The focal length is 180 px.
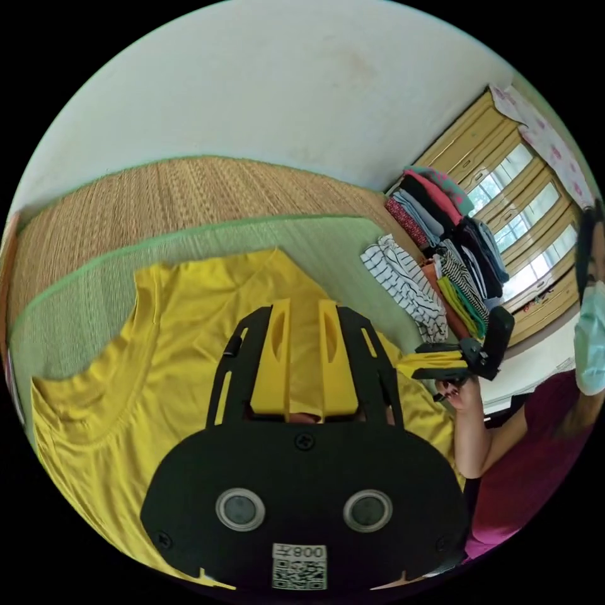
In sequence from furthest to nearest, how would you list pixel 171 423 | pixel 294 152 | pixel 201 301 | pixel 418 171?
pixel 418 171
pixel 294 152
pixel 201 301
pixel 171 423

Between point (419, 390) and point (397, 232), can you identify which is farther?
point (397, 232)

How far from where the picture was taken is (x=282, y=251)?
1.712 ft

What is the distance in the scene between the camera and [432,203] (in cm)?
120.1

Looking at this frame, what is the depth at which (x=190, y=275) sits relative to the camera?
1.074ft

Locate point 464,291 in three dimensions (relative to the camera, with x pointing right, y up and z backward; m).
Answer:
(1.010, 0.110, -0.854)

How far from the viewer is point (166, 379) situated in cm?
23.6

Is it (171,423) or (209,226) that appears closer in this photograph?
(171,423)

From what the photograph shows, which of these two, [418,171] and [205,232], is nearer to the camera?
[205,232]

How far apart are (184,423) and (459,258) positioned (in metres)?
1.940

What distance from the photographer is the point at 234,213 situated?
498 mm

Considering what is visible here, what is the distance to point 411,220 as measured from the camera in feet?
4.544

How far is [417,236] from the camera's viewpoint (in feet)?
4.623

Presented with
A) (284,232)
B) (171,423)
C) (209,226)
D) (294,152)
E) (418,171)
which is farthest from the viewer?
(418,171)

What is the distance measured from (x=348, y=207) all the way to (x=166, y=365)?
1189 millimetres

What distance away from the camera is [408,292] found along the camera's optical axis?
28.37 inches

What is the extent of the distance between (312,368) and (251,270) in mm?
279

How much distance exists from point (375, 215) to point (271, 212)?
38.55 inches

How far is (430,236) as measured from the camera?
1.340 meters

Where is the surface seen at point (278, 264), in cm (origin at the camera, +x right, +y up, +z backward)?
(-7.3, 12.1, -47.1)

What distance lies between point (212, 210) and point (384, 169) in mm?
1899

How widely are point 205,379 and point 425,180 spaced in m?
2.008

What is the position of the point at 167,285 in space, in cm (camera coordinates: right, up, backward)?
(-27.7, 4.7, -28.9)
